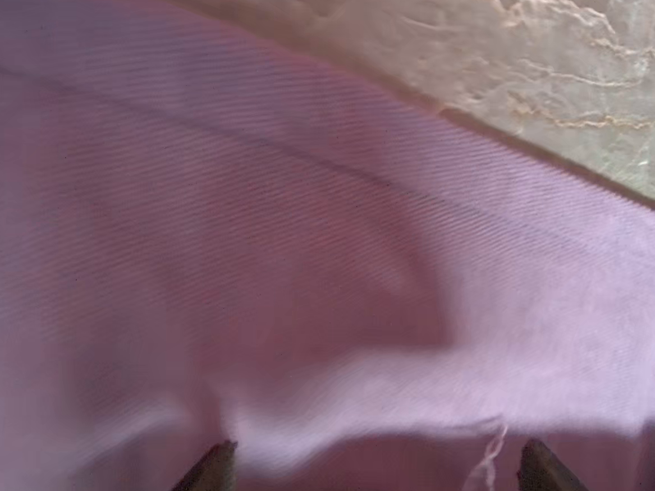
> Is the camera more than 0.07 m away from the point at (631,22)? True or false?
true
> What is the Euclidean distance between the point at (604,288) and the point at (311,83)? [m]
0.120
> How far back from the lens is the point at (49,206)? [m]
0.097
